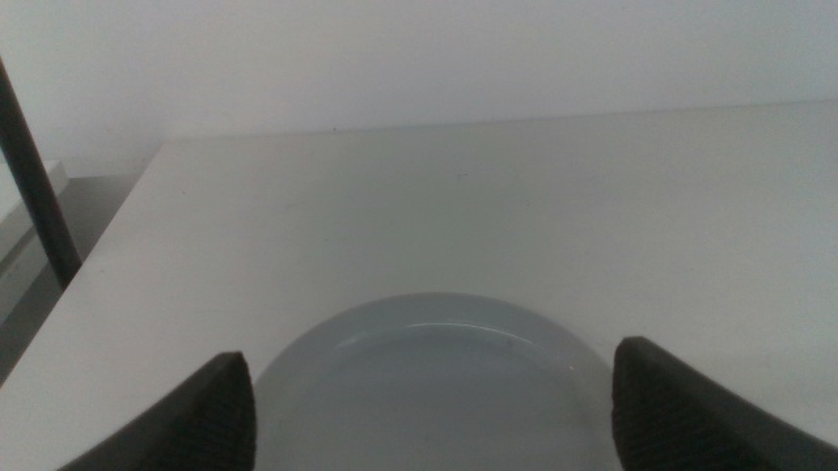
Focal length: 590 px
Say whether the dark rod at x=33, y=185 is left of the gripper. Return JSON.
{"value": true}
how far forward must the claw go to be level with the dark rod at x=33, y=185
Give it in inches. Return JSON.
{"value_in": 11.3}
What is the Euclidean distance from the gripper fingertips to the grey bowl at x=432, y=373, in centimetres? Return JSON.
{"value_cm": 20.5}
